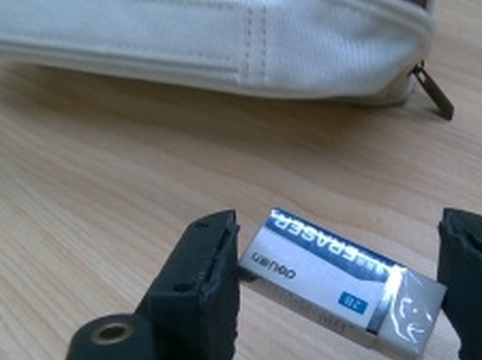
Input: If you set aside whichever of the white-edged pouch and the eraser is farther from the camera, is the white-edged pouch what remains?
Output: no
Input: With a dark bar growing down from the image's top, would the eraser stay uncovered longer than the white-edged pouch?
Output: yes
